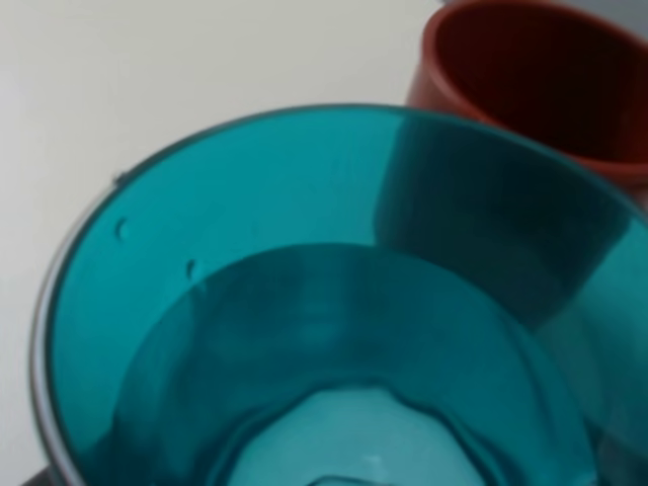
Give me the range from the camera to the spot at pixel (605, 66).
7.8 in
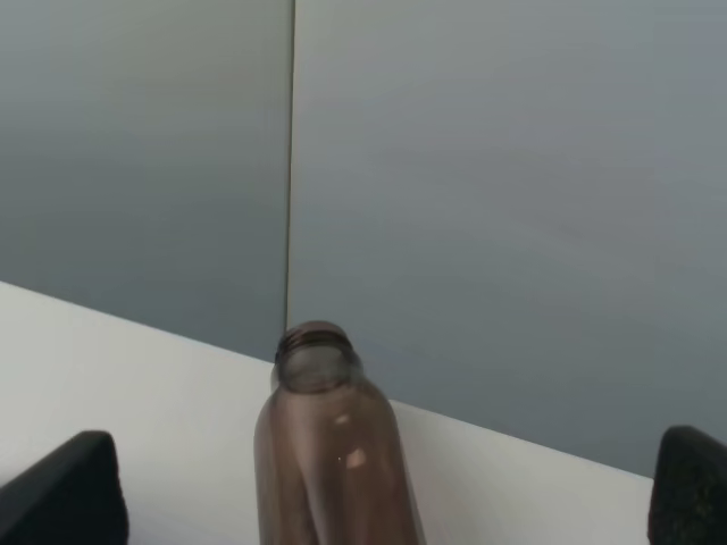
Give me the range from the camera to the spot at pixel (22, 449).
12.3 in
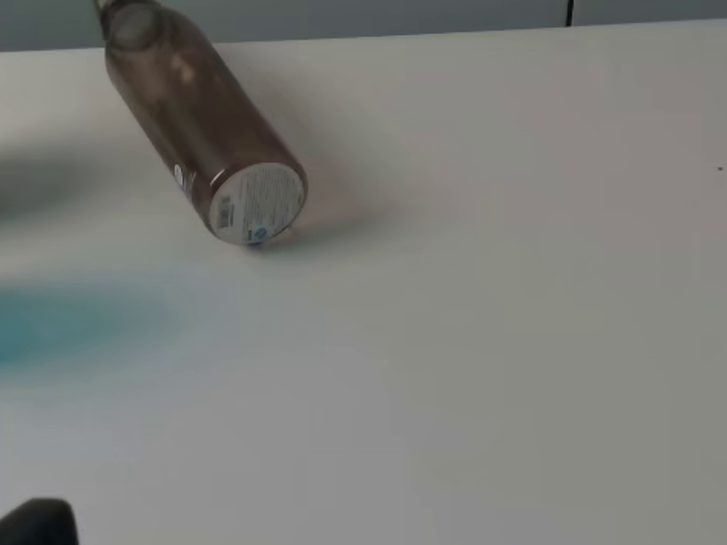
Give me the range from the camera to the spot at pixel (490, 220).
20.7 in
